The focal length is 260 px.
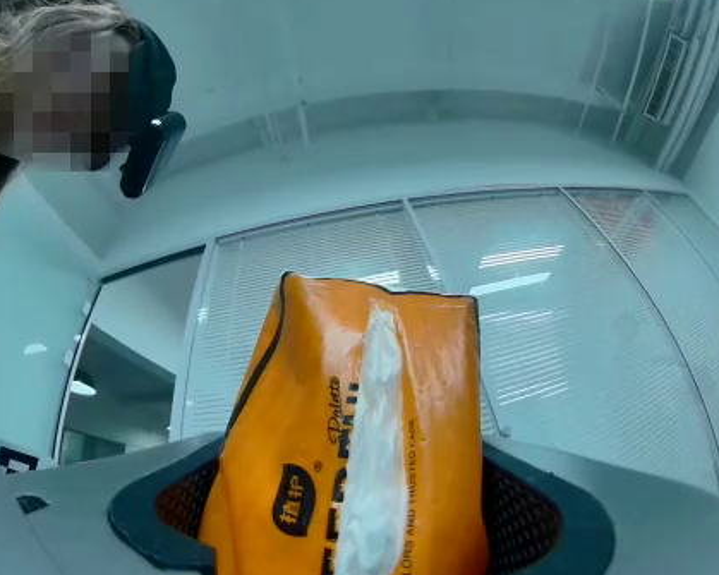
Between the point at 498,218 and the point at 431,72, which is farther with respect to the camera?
the point at 431,72

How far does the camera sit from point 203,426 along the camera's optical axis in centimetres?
74.6

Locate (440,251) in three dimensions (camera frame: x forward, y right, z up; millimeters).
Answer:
(1182, 376, 170)

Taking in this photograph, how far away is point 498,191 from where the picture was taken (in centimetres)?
140.7

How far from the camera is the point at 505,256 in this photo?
1133mm

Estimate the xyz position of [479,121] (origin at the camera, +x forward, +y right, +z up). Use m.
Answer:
(2.063, 1.097, 1.533)

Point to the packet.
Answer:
(349,519)

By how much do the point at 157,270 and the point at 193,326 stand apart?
61.1cm

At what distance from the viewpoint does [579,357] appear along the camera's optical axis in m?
0.805

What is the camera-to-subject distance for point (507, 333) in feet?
2.966

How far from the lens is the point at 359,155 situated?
5.668ft

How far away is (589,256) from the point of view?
1091 millimetres

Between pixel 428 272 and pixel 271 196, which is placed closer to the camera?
pixel 428 272

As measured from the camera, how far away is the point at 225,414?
78.1 cm

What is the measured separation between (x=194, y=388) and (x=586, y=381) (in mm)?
1467

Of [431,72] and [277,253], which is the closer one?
[277,253]

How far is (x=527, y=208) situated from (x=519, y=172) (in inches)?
14.80

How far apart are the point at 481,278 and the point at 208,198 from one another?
1.744m
